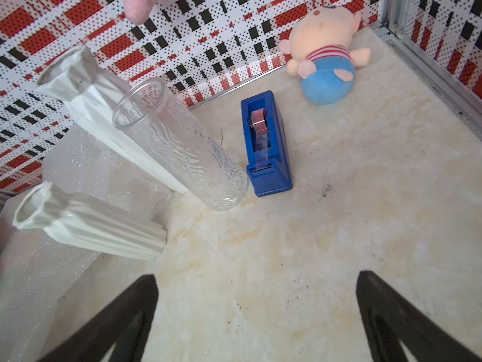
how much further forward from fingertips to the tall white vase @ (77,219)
about 5.5 inches
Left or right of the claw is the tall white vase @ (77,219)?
left
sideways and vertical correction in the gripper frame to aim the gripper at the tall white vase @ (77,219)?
8.6 inches left, 2.9 inches down
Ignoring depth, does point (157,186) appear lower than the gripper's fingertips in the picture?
no
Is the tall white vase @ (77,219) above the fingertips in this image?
yes
